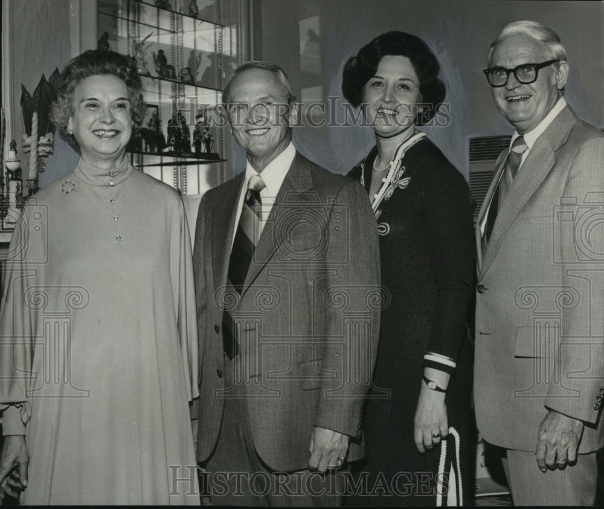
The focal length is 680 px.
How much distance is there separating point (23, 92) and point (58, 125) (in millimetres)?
707

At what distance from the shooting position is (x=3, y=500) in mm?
2643

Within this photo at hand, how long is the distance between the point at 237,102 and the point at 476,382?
4.42ft

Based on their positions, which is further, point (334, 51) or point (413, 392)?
point (334, 51)

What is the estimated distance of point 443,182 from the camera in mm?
2410

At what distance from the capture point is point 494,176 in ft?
8.68

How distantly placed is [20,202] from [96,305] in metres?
0.78

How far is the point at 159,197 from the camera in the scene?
256cm

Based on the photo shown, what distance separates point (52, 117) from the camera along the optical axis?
2549 millimetres

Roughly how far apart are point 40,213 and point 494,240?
1.65 m

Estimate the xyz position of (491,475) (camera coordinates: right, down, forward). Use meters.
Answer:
(0.92, 1.07, 3.32)

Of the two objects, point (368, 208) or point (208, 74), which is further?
point (208, 74)

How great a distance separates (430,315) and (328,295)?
1.26ft

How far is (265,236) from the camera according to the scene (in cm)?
244

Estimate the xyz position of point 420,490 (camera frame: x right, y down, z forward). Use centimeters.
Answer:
(44, 87, 252)

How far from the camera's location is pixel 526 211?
240cm

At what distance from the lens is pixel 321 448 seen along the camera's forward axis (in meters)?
2.32

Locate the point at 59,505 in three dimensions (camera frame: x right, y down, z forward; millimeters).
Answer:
(-883, 914, 2484)

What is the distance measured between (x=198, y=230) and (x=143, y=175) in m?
0.29

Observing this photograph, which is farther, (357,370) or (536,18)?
(536,18)

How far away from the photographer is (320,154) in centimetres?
306
